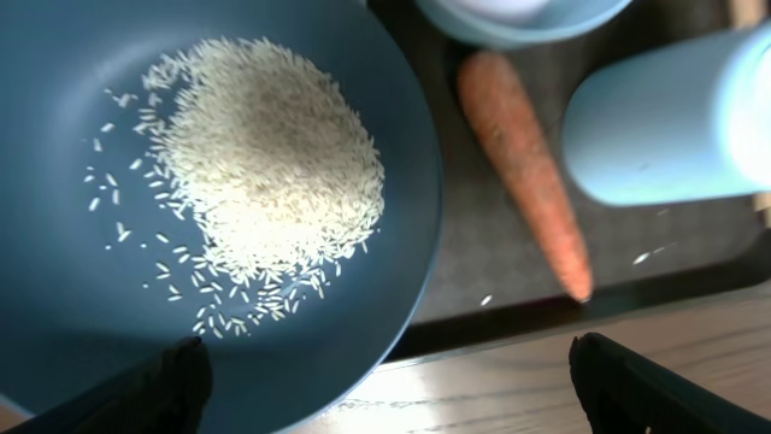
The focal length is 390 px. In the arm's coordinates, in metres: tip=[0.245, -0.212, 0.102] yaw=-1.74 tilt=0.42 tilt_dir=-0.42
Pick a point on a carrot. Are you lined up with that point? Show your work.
Carrot: pixel (490, 91)
Going straight down, the gripper lands at: (365, 279)
Offset right in the image ≈ 0.054 m
Offset up in the image ≈ 0.086 m
Image right, in the arm's axes = (cos(yaw), sin(yaw)) = (cos(-1.74), sin(-1.74)) = (-0.168, -0.986)
Image up, in the arm's axes = (-sin(yaw), cos(yaw)) = (0.986, -0.168)
Move = offset right * image right + offset up * image up = 0.054 * (-0.168, -0.986) + 0.086 * (0.986, -0.168) = (0.076, -0.068) m
New position = tip + move = (0.245, -0.212) + (0.076, -0.068) = (0.321, -0.280) m
Distance to move = sqrt(0.076^2 + (-0.068)^2) = 0.102 m
Lined up (within 0.02 m)? 0.102 >= 0.02, so no
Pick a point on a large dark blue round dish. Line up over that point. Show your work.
Large dark blue round dish: pixel (87, 323)
Going straight down, the gripper lands at: (365, 279)
Offset right in the image ≈ -0.129 m
Offset up in the image ≈ -0.021 m
Image right, in the arm's axes = (cos(yaw), sin(yaw)) = (cos(-1.74), sin(-1.74)) = (-0.168, -0.986)
Image up, in the arm's axes = (-sin(yaw), cos(yaw)) = (0.986, -0.168)
Move = offset right * image right + offset up * image up = -0.129 * (-0.168, -0.986) + (-0.021) * (0.986, -0.168) = (0.001, 0.131) m
New position = tip + move = (0.245, -0.212) + (0.001, 0.131) = (0.246, -0.081) m
Distance to move = sqrt(0.001^2 + 0.131^2) = 0.131 m
Lined up before moving (within 0.02 m)? 0.131 >= 0.02, so no
